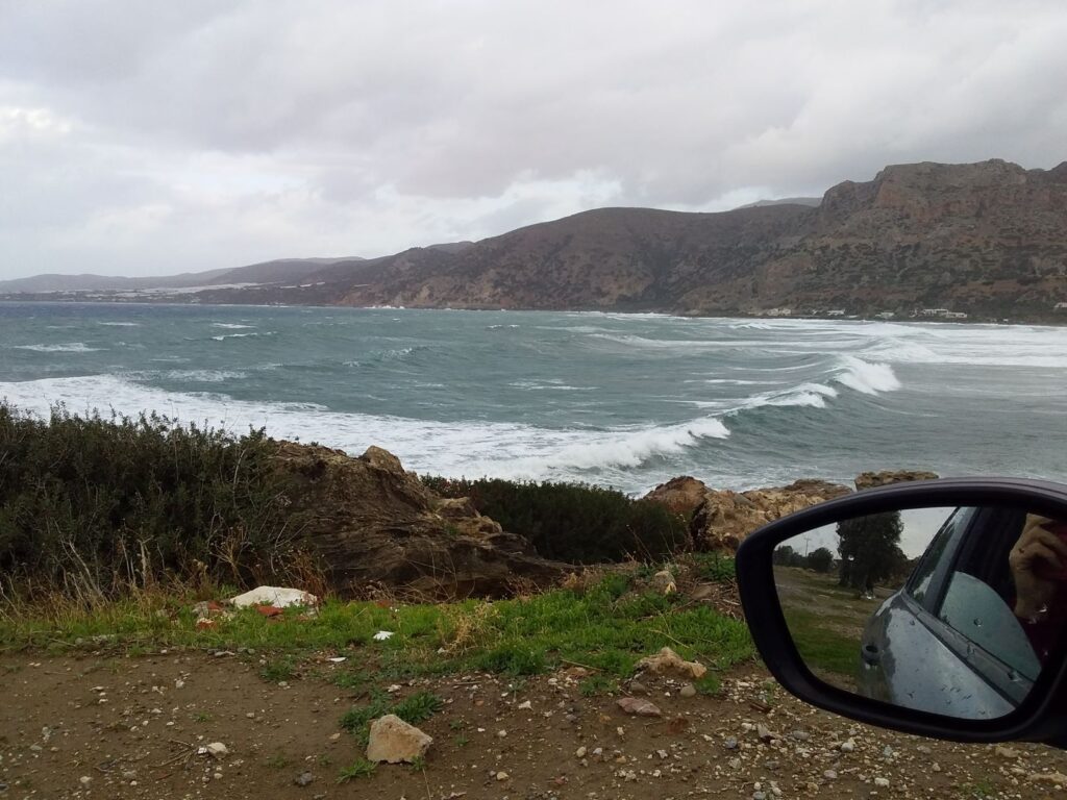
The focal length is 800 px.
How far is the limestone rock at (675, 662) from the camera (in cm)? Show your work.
Opposite edges: (639, 660), (706, 670)
Real size ≈ 37.3 cm
Apparent size = sqrt((706 - 639)^2 + (670 - 660)^2) = 68 px
Distance from the camera = focal length * real size / apparent size = 800 * 37.3 / 68 = 438.8 cm
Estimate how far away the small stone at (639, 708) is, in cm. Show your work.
Opposite edges: (616, 703), (661, 711)
Real size ≈ 22.4 cm
Apparent size = sqrt((661 - 616)^2 + (711 - 703)^2) = 46 px
Distance from the camera = focal length * real size / apparent size = 800 * 22.4 / 46 = 389.6 cm
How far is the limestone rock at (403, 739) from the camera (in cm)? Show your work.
Opposite edges: (367, 739), (432, 739)
Real size ≈ 29.9 cm
Apparent size = 432 - 367 = 65 px
Distance from the camera = focal length * real size / apparent size = 800 * 29.9 / 65 = 368.0 cm
